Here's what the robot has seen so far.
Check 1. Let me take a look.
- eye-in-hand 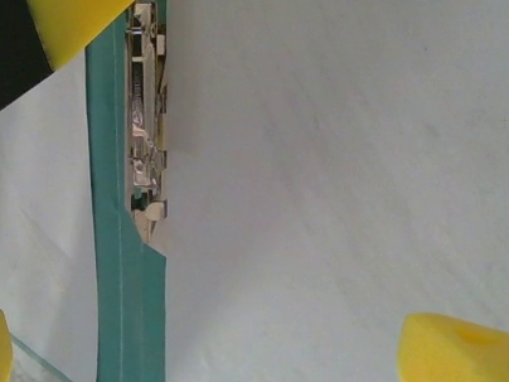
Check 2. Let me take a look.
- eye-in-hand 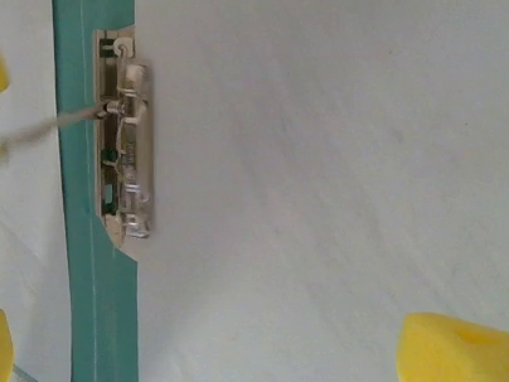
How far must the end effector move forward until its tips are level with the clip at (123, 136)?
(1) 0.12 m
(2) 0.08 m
(1)
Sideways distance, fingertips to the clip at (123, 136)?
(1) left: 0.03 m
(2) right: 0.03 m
(1)
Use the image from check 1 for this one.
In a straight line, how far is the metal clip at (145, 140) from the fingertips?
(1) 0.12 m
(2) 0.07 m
(1)
